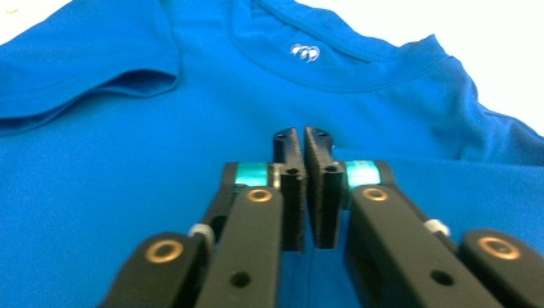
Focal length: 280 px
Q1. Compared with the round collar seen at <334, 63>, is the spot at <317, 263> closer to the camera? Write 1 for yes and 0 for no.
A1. 1

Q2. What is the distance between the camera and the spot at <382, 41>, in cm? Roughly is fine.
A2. The camera is 16 centimeters from the spot at <382, 41>.

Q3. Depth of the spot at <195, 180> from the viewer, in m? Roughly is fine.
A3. It's about 0.13 meters away.

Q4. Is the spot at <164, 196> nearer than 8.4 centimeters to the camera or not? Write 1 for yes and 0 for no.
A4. 0

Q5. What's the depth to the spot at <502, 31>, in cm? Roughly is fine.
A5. Depth: 17 centimeters.

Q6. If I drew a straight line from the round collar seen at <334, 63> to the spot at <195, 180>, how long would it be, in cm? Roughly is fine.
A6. Somewhere around 10 centimeters.

